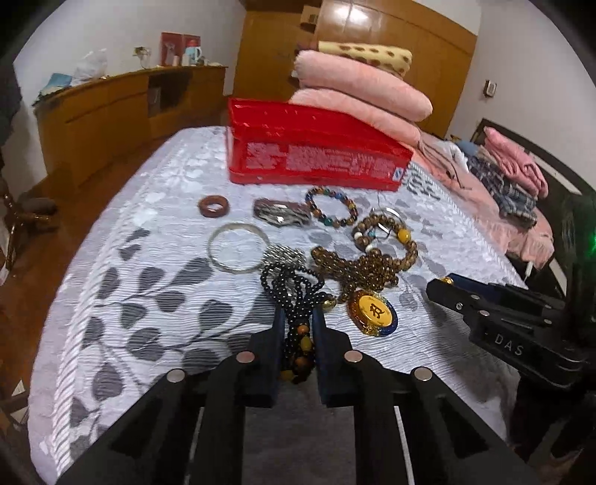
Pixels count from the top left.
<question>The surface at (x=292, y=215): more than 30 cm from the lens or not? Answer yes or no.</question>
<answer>no</answer>
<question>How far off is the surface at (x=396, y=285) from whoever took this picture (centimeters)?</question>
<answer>Looks like 18 cm.</answer>
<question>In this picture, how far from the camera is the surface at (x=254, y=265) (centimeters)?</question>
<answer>It's about 16 cm away.</answer>
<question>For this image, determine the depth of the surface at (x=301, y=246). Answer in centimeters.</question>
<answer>That's 19 cm.</answer>
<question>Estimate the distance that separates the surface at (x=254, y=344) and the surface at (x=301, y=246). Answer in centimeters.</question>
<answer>Looks like 11 cm.</answer>
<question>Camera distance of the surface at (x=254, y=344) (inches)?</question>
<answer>Maybe 3 in.</answer>
